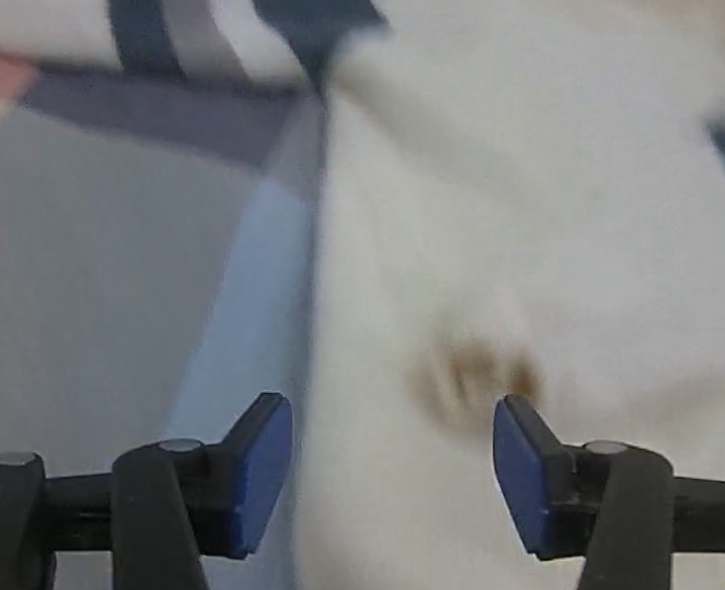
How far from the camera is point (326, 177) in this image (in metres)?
0.440

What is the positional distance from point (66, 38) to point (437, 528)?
37.3cm

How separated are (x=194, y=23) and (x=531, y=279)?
26.6 cm

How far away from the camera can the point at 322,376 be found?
33.5cm

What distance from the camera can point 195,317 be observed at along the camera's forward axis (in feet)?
1.220

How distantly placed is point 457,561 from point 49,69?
385mm

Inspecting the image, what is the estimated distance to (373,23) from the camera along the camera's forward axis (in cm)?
49.7

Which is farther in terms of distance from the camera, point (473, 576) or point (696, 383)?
point (696, 383)

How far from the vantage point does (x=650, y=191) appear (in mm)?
469

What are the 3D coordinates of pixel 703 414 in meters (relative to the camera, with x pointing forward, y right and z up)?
(0.377, 0.182, -0.067)

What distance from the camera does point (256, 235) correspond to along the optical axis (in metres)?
0.408

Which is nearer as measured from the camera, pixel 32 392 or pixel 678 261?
pixel 32 392

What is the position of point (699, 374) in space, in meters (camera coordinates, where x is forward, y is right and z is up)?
(0.393, 0.186, -0.046)

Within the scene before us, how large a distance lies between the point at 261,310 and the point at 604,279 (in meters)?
0.194

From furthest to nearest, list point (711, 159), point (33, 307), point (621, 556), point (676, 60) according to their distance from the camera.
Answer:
point (676, 60)
point (711, 159)
point (33, 307)
point (621, 556)

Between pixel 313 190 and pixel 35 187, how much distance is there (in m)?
0.160

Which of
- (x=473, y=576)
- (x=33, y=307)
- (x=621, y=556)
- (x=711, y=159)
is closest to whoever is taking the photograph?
(x=621, y=556)

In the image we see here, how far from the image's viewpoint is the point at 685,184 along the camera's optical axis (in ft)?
1.566

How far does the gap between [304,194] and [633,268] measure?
197 mm

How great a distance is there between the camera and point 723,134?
0.516 m

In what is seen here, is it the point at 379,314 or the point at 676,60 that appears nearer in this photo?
the point at 379,314

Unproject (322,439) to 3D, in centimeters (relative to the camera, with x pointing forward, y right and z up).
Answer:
(31.1, -1.7, -6.0)

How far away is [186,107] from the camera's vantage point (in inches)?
17.91
